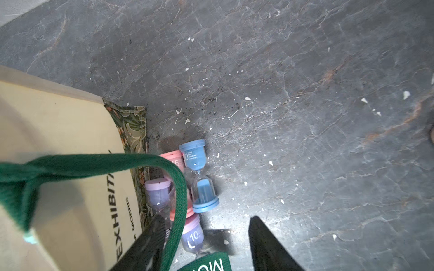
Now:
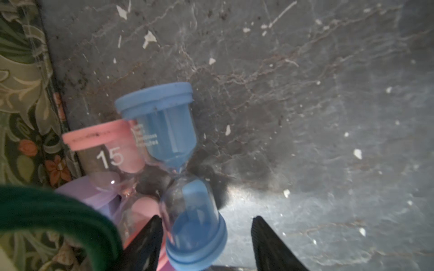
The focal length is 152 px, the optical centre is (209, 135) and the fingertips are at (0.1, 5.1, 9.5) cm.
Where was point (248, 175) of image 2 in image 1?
[228, 175]
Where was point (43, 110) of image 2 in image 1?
[138, 149]
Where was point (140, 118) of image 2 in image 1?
[186, 149]
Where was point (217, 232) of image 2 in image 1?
[214, 197]
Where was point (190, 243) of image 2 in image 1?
[203, 199]
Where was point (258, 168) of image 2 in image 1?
[232, 172]
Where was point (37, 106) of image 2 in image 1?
[136, 147]
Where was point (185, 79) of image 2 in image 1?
[200, 135]
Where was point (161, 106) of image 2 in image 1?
[194, 147]
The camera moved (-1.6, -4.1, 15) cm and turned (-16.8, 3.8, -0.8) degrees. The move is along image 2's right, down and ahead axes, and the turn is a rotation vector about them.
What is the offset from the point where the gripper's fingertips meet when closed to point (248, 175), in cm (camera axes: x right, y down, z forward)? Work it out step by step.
Same point in image 1: (228, 175)
Lens distortion: small
Without the rotation = (228, 175) rotated by (16.8, -3.8, 0.8) degrees = (217, 130)
Disparity in y = 130 − 175 = -45 px
Pixels from centre = 130 − 135 = -5 px
Depth = (focal length × move down − pixels from centre × move ahead) ÷ disparity = (152 × (-4.1) − (-5) × 15) ÷ (-45) = (-623.2 − (-75)) ÷ (-45) = -548.2 ÷ (-45) = 12.2 cm
Right of the camera ≈ 3.1 cm
Down from the camera ≈ 3.0 cm
Offset = (right, down, depth) − fingertips = (3.1, 3.0, 12.2) − (0.1, 5.1, 9.5) = (3.0, -2.1, 2.7) cm
Between the fingers? no
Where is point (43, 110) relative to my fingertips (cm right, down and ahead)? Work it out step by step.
Same point in image 1: (138, 149)
Lens distortion: small
Without the rotation = (138, 149) rotated by (16.8, -3.8, 0.8) degrees = (124, 103)
Disparity in x = 124 − 43 = 81 px
Pixels from centre = 124 − 209 = -85 px
Depth = (focal length × move right − pixels from centre × move ahead) ÷ disparity = (152 × (-1.6) − (-85) × 15) ÷ 81 = (-243.2 − (-1275)) ÷ 81 = 1031.8 ÷ 81 = 12.7 cm
Right of the camera ≈ -14.0 cm
Down from the camera ≈ -2.0 cm
Offset = (right, down, depth) − fingertips = (-14.0, -2.0, 12.7) − (0.1, 5.1, 9.5) = (-14.1, -7.1, 3.2) cm
Between the fingers? no
